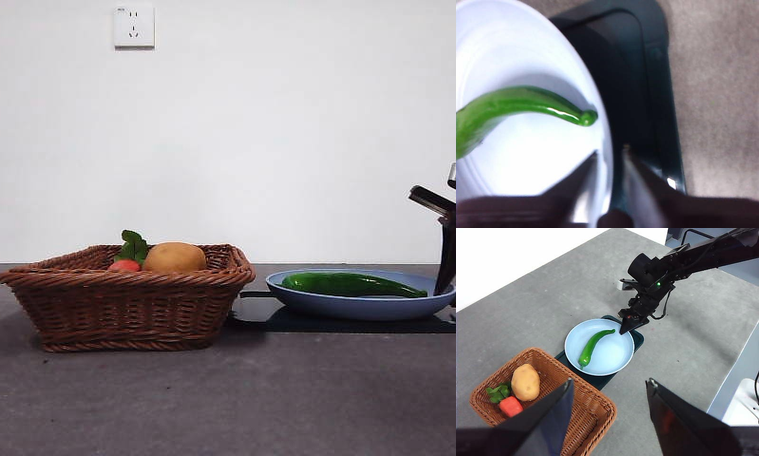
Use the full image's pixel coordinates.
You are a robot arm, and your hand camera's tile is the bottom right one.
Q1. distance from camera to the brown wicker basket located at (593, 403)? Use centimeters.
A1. The distance between the lens and the brown wicker basket located at (593, 403) is 50.7 cm.

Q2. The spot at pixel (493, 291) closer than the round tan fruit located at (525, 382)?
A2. no

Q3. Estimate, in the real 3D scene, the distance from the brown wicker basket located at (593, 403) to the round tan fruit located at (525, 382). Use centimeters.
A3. Measured point to point, the brown wicker basket located at (593, 403) and the round tan fruit located at (525, 382) are 16.3 cm apart.

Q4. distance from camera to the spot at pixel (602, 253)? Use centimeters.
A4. The spot at pixel (602, 253) sits 95.3 cm from the camera.

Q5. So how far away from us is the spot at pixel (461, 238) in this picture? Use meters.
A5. The camera sees the spot at pixel (461, 238) at a depth of 0.602 m.

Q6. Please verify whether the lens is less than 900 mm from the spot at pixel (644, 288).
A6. yes

